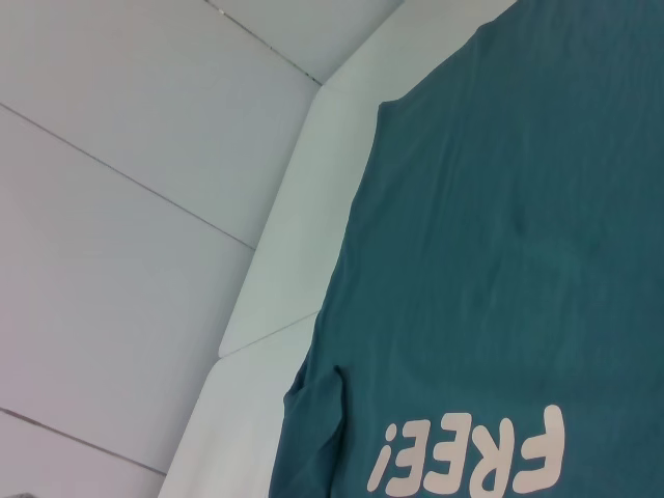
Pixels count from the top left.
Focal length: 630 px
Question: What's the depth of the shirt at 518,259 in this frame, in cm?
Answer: 44.9 cm

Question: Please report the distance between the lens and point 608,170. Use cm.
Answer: 41.7 cm

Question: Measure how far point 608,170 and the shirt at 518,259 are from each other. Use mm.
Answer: 84 mm

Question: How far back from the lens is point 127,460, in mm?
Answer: 877 mm

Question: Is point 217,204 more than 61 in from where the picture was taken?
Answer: nope

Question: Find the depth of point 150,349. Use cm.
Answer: 93.4 cm

